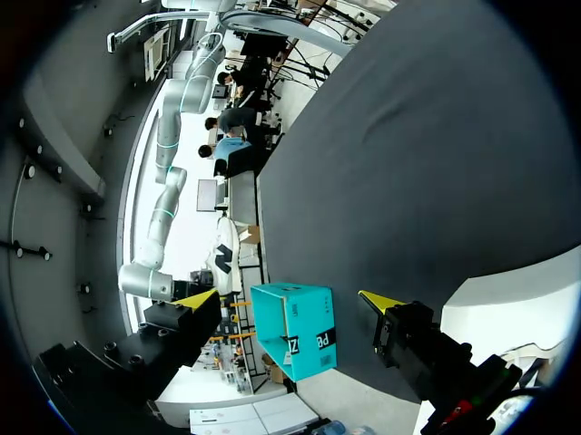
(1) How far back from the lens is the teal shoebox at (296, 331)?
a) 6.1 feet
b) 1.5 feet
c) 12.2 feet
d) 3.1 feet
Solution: b)
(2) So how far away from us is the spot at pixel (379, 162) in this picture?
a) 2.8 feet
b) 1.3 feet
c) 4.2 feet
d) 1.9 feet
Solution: b)
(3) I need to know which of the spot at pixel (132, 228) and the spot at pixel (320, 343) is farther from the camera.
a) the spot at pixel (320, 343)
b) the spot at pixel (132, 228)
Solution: b)
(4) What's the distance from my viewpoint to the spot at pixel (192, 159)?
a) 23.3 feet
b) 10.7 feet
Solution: b)
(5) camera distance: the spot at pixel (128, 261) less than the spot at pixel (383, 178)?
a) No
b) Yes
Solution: a)
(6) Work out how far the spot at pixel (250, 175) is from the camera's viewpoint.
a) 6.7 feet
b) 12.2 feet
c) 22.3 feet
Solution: b)
